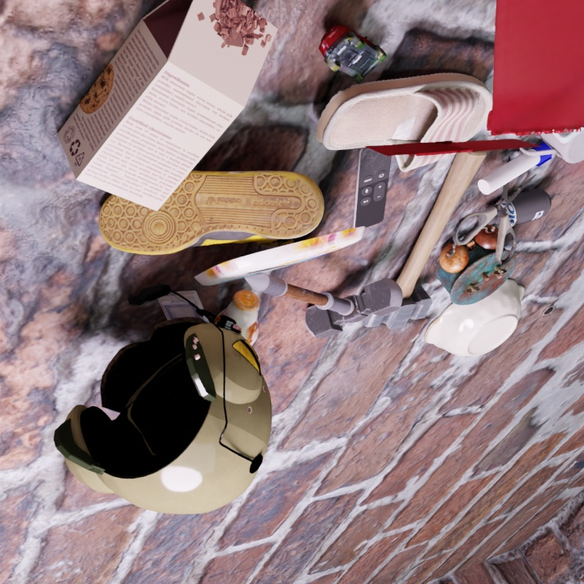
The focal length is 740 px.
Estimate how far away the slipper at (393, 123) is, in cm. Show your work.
Opposite edges: (316, 131), (491, 107)
True span across the line of sight ≈ 20.6 cm
Span in the image = √((491 − 316)² + (131 − 107)²) = 177 px
Distance from the camera = focal length × true span / span in the image = 740 × 20.6 / 177 = 86.1 cm
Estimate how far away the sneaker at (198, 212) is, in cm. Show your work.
Opposite edges: (99, 224), (323, 197)
True span across the line of sight ≈ 24.8 cm
Span in the image = √((323 − 99)² + (224 − 197)²) = 226 px
Distance from the camera = focal length × true span / span in the image = 740 × 24.8 / 226 = 81.2 cm
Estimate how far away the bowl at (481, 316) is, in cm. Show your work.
Opposite edges: (424, 338), (523, 296)
True span across the line of sight ≈ 19.8 cm
Span in the image = √((523 − 424)² + (338 − 296)²) = 108 px
Distance from the camera = focal length × true span / span in the image = 740 × 19.8 / 108 = 135.7 cm
